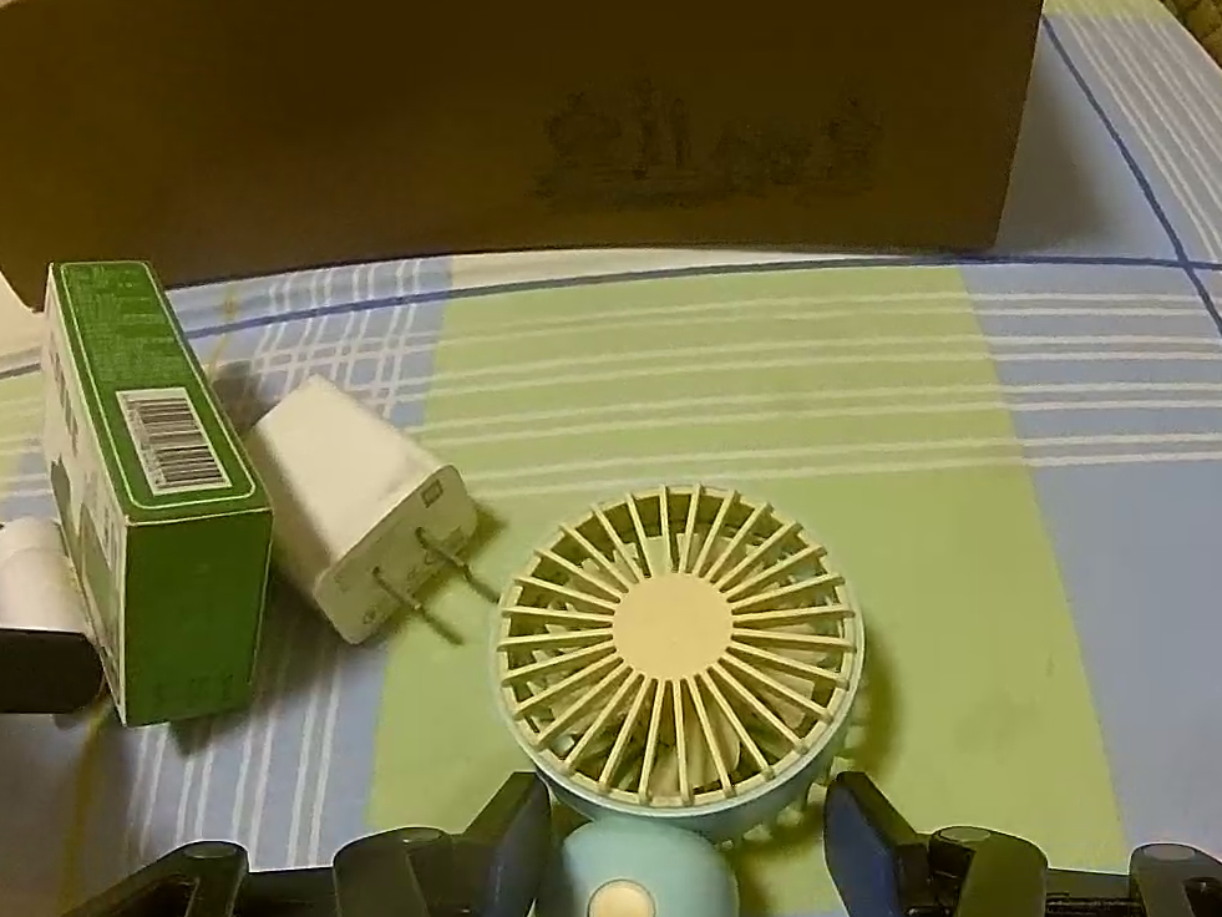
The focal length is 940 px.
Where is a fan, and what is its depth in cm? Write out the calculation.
Position in the image: (682, 641)
Endpoints: (498, 620), (855, 690)
Apparent size = sqrt((855 - 498)^2 + (690 - 620)^2) = 364 px
True size ≈ 5.5 cm
Distance = focal length * true size / apparent size = 940 * 5.5 / 364 = 14.2 cm
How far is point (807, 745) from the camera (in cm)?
12.8
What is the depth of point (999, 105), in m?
0.20
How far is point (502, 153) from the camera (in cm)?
23.0
